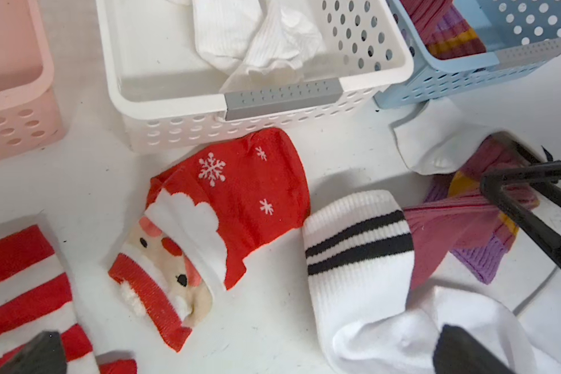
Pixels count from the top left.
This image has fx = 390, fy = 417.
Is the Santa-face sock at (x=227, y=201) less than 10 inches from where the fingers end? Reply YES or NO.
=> YES
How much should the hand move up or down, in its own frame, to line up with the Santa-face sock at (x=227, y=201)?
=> down 3.2 inches
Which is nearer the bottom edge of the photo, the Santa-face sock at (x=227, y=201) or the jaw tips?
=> the jaw tips
